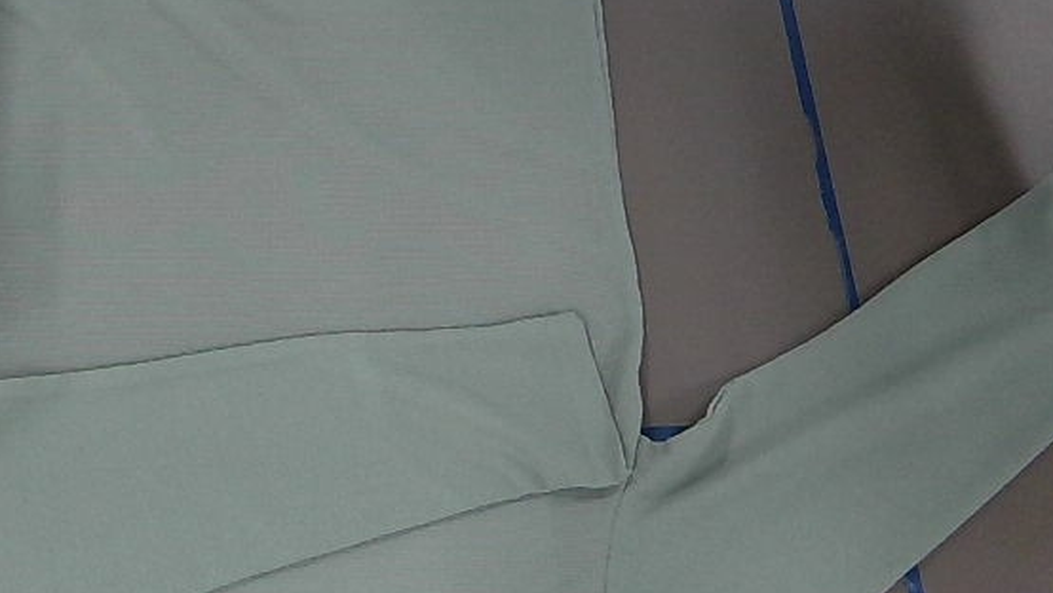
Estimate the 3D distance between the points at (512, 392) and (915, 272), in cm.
29.8
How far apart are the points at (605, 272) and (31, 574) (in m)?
0.419
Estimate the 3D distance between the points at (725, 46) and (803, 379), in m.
0.263
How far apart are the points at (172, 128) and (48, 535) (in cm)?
29.3
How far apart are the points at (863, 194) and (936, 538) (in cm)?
24.7
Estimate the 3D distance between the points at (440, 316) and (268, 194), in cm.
14.6
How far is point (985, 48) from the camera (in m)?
0.991
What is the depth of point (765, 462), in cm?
83.0
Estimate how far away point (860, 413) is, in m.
0.847
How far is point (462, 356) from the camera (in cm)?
85.5
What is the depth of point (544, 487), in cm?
82.3
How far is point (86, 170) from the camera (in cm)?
91.1
